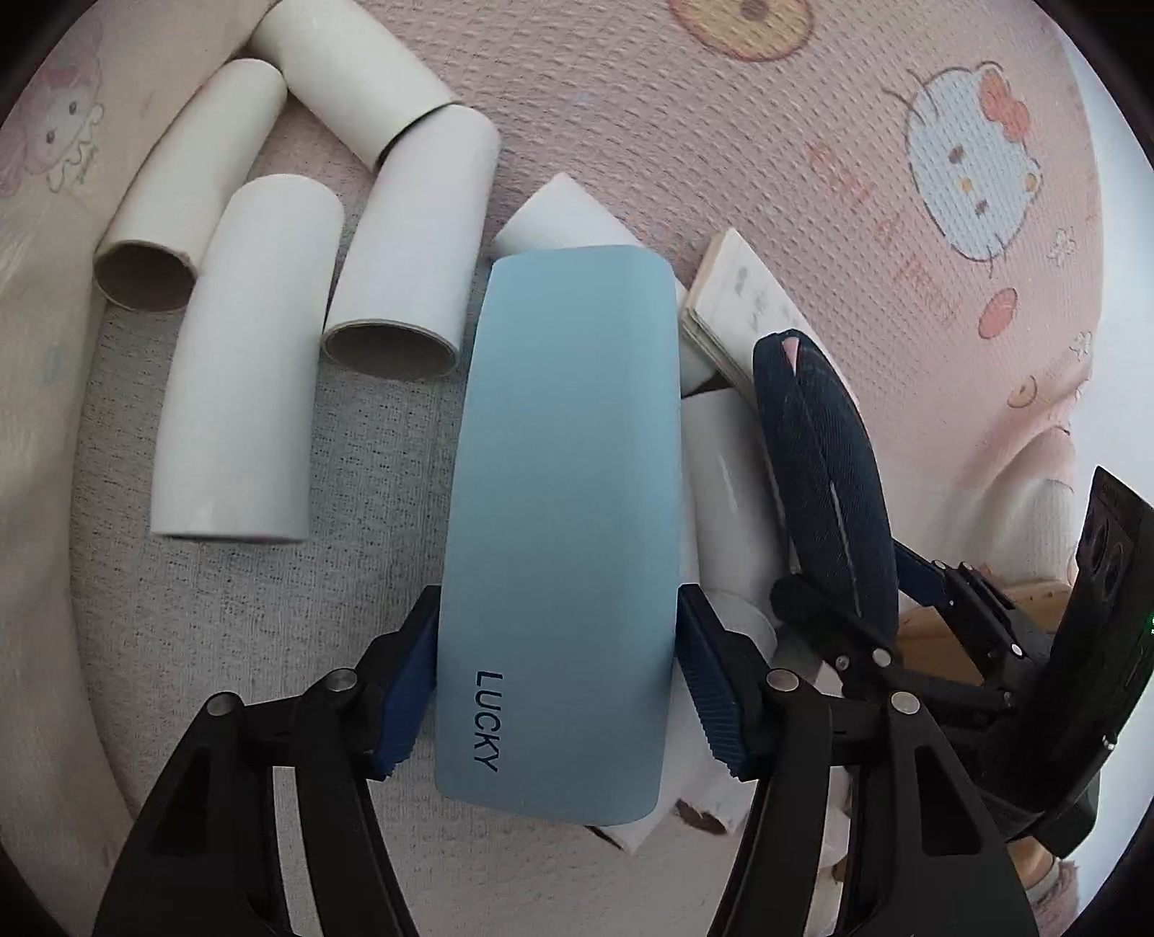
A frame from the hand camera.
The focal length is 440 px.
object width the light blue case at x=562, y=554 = 5 cm.
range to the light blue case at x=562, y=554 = 9 cm.
